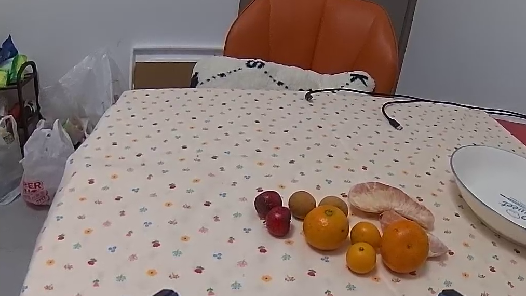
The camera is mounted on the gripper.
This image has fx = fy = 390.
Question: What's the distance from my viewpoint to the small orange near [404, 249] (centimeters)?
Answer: roughly 29.8 centimeters

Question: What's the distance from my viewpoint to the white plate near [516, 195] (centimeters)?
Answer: roughly 45.4 centimeters

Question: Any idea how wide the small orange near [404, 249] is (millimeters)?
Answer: roughly 38 millimeters

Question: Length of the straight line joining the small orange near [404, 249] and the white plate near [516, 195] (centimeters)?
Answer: roughly 25.3 centimeters

